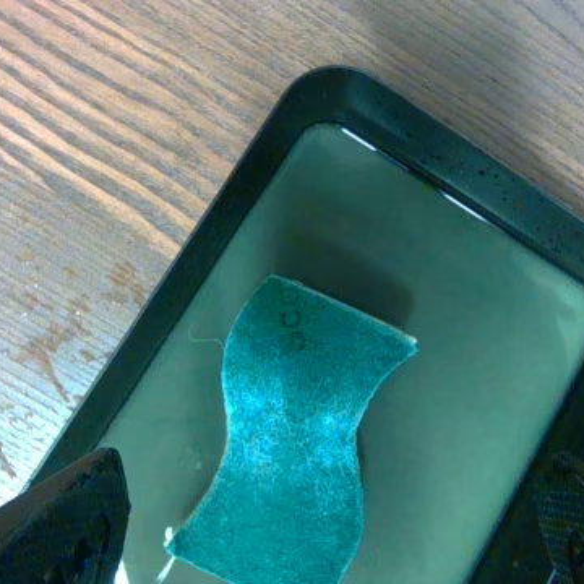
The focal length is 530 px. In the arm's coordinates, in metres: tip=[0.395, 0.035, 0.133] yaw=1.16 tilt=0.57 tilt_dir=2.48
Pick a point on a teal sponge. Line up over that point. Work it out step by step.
Teal sponge: at (299, 438)
Spot straight below the gripper: (287, 406)
Offset right in the picture: about 0.006 m
Offset up in the picture: about -0.013 m
Picture right, in the arm's axes = (cos(yaw), sin(yaw)) = (cos(1.16), sin(1.16)) = (0.399, 0.917)
Picture up, in the arm's axes = (-sin(yaw), cos(yaw)) = (-0.917, 0.399)
Move = offset right * picture right + offset up * picture up = 0.006 * (0.399, 0.917) + (-0.013) * (-0.917, 0.399) = (0.014, 0.000) m
Target = tip + move = (0.395, 0.035) + (0.014, 0.000) = (0.409, 0.035) m
Distance to move = sqrt(0.014^2 + 0.000^2) = 0.014 m
Lined up to begin with (within 0.02 m)? 0.014 < 0.02, so yes
